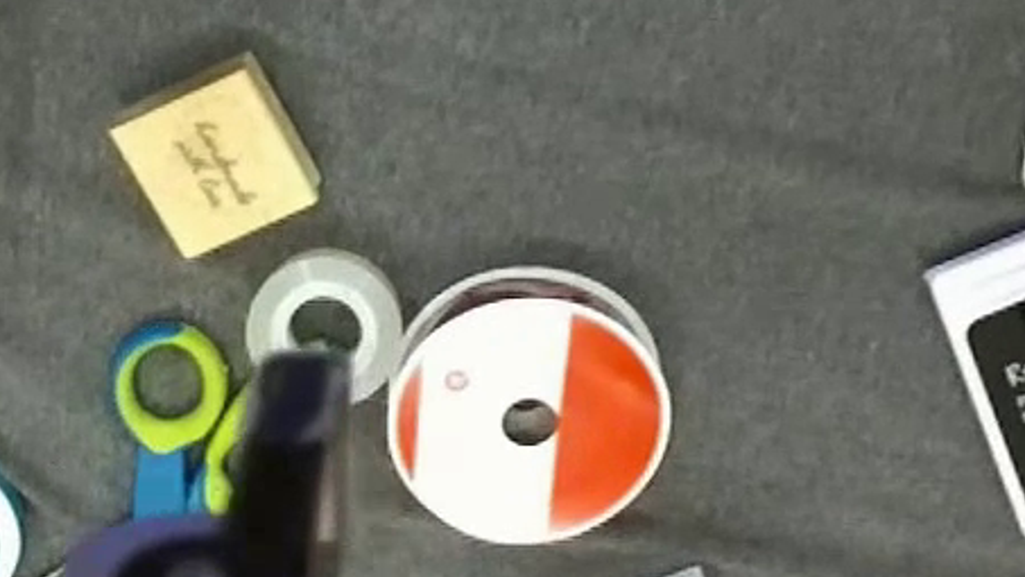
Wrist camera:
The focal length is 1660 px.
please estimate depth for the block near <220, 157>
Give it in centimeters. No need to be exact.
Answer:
around 53 cm
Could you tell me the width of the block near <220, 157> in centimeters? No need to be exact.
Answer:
around 5 cm
